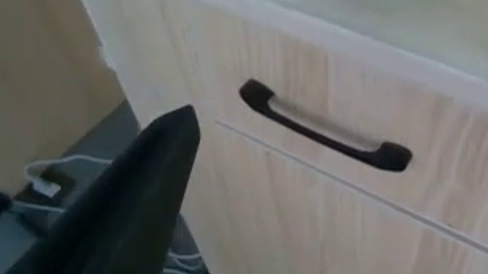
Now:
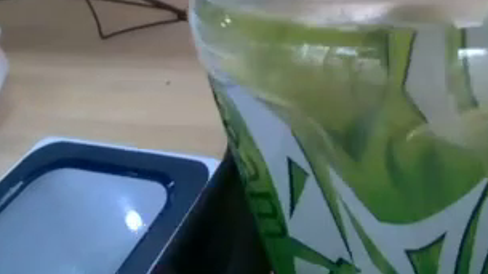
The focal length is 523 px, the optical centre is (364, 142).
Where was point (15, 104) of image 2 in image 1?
out of view
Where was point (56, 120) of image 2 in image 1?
out of view
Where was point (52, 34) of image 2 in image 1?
out of view
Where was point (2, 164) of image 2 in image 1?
out of view
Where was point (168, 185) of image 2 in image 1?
out of view
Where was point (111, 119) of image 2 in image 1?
out of view
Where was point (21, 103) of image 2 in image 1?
out of view
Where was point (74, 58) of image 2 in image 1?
out of view
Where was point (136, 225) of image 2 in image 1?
out of view
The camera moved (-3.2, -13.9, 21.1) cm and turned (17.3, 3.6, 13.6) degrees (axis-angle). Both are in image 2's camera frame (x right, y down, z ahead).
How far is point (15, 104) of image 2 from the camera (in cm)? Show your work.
Same point in image 1: out of view, so can't triangulate
Depth by eye ≈ 40.4 cm
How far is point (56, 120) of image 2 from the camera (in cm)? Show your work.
Same point in image 1: out of view, so can't triangulate
Depth by eye ≈ 37.5 cm
